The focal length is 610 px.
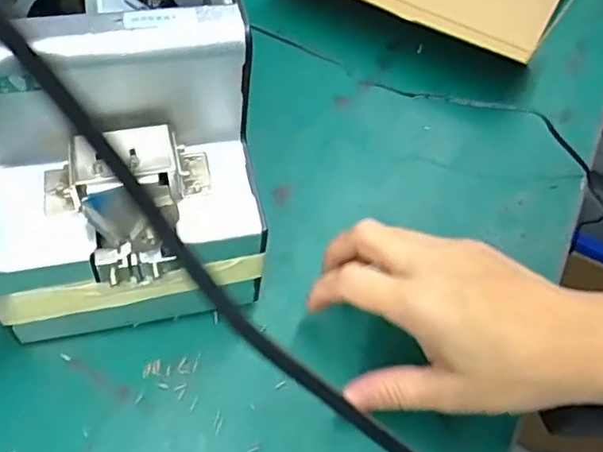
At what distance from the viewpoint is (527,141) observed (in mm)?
417

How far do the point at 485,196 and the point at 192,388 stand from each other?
0.219 meters

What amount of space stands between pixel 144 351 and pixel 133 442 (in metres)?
0.043

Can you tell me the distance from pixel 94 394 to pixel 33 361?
34 mm

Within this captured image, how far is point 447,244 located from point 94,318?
18.4cm

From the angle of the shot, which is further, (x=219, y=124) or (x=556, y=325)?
(x=219, y=124)

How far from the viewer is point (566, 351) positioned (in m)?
0.277

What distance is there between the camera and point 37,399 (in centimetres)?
30.2

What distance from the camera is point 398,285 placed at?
29.2cm

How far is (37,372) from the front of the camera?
1.003 ft

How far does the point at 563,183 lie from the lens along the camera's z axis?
408 millimetres

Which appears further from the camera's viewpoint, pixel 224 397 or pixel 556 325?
pixel 224 397

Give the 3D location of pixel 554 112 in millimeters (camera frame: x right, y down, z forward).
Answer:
(178, -83, 441)

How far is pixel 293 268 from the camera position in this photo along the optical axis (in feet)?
1.195

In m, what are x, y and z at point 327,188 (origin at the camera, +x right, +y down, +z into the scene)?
(0.016, -0.026, 0.395)

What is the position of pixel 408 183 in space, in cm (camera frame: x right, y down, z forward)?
(6.9, -2.9, 40.4)

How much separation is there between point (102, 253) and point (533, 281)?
0.195 metres

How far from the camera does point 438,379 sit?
0.287 metres

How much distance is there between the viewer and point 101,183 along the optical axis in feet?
0.840

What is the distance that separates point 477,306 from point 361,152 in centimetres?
16.4
